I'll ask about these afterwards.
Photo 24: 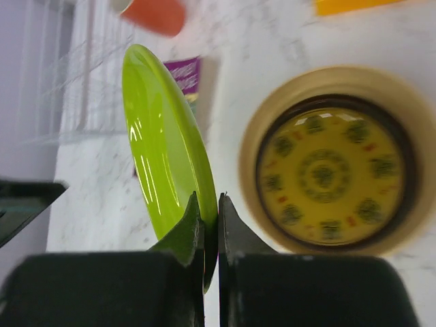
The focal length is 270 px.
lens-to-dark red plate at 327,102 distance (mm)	265
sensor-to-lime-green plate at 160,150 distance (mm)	209
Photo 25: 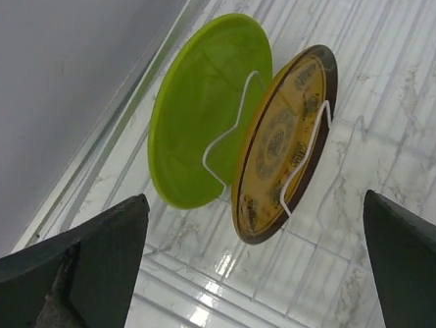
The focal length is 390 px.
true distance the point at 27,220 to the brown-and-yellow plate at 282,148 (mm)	284
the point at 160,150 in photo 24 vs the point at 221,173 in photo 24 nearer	point at 160,150 in photo 24
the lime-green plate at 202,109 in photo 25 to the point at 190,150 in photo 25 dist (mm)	30
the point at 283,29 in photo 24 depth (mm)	333
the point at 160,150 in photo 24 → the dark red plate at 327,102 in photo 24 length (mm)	173
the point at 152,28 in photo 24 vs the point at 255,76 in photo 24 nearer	point at 255,76 in photo 24
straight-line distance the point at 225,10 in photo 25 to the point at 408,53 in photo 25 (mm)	191
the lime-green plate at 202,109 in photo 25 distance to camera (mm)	270
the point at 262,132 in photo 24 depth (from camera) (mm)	320
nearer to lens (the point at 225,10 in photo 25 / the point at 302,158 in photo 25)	point at 302,158 in photo 25
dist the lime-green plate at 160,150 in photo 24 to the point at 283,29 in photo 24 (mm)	239
